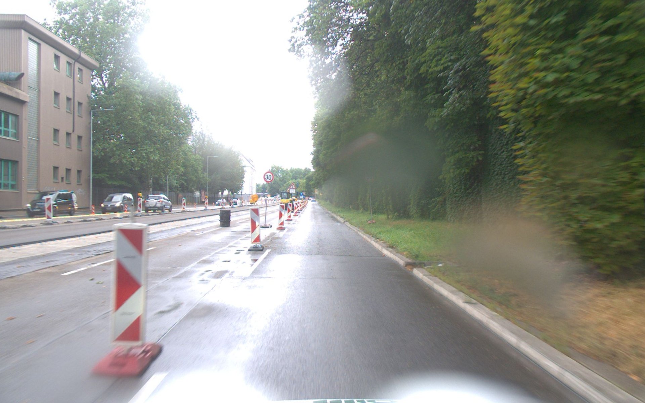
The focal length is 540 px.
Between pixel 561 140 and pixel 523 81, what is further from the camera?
pixel 561 140

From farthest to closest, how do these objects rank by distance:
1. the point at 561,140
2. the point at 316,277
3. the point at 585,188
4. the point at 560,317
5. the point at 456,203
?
the point at 456,203
the point at 316,277
the point at 561,140
the point at 585,188
the point at 560,317

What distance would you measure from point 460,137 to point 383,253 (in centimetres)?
673

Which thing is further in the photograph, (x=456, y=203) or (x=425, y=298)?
(x=456, y=203)

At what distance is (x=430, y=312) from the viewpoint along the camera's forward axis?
24.3ft

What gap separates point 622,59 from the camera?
22.1 ft

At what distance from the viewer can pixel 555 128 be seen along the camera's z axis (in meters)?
8.02

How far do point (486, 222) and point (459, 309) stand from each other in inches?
550

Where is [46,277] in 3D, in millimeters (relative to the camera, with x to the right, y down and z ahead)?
(-5188, 1390, 10012)

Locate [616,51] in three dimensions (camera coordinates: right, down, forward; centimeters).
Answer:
(364, -176, 683)

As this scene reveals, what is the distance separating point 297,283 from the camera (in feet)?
32.5

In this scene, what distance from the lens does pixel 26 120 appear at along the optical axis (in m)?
49.6

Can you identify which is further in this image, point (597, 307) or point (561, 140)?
point (561, 140)

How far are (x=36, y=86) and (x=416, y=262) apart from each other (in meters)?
50.4

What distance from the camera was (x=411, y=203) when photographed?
32764 mm

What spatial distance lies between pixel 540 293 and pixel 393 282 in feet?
10.2

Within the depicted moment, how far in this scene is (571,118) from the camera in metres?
7.09

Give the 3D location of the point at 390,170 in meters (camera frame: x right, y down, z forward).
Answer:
(3.89, -1.66, 33.50)

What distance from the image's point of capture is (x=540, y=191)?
305 inches

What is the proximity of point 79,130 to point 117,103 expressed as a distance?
18.5 feet

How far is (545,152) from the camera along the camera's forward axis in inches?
322

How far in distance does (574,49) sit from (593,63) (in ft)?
1.25

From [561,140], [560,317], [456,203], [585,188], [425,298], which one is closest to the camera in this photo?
[560,317]
